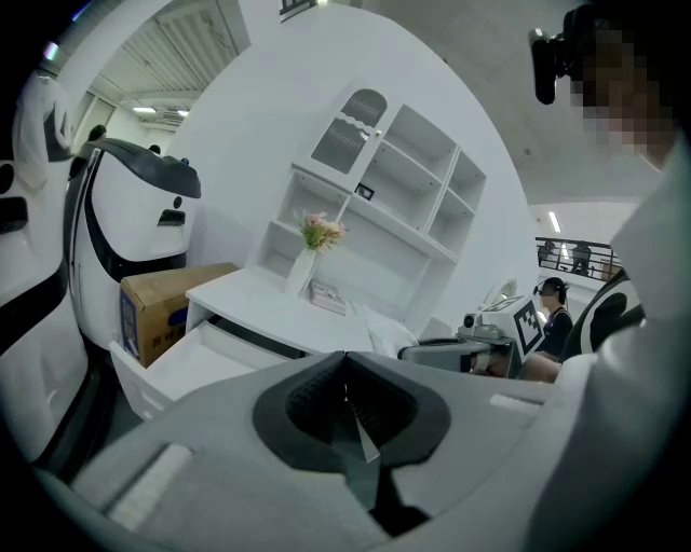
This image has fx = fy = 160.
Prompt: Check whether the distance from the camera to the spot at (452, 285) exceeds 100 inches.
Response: No

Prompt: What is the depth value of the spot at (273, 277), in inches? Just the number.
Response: 30

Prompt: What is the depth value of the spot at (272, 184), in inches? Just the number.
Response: 34

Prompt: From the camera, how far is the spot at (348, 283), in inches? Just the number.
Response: 41

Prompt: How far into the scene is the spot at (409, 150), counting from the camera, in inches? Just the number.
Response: 36

